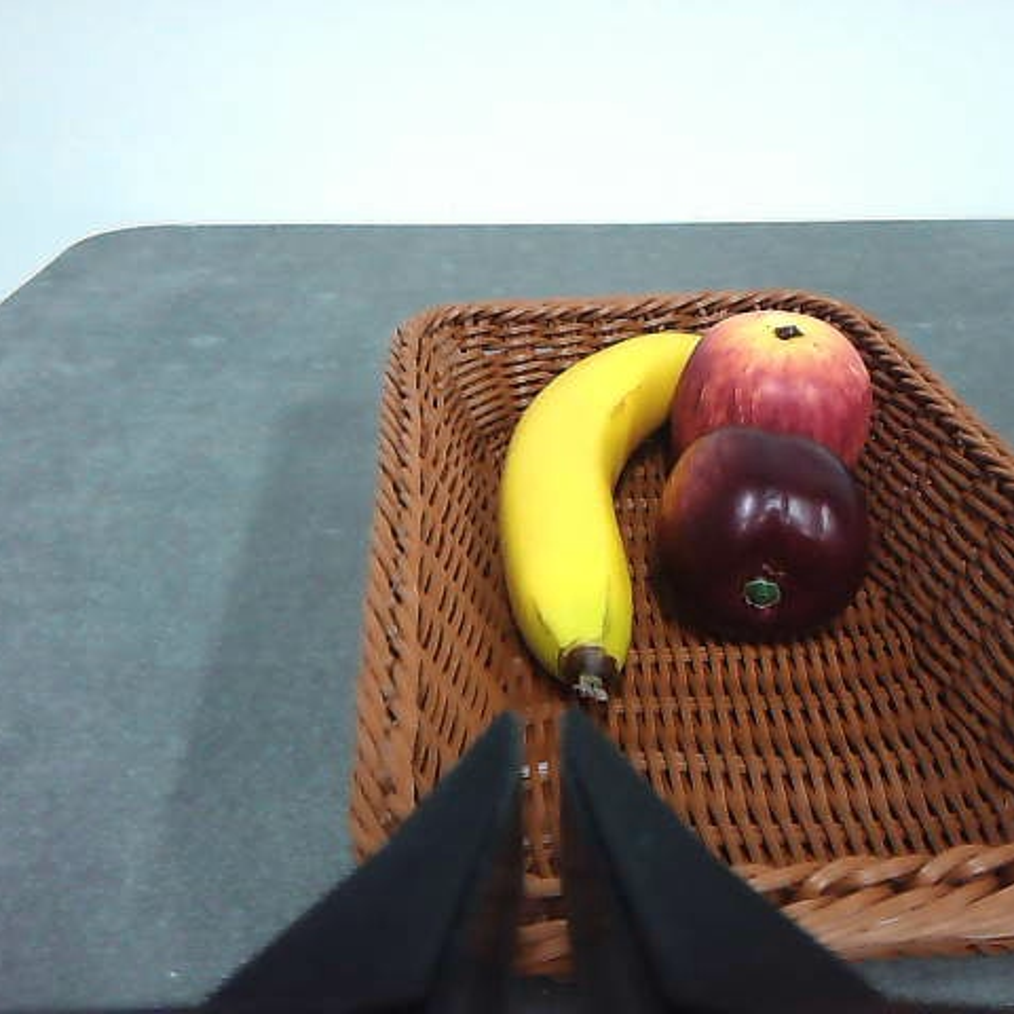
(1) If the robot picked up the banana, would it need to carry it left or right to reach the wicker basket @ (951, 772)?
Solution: right
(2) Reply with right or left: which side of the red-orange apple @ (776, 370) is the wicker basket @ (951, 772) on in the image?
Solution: right
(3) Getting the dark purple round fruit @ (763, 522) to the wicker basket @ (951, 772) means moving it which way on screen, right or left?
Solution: right
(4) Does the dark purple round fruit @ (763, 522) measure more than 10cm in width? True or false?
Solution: false
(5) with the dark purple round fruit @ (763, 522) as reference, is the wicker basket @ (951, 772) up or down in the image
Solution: down
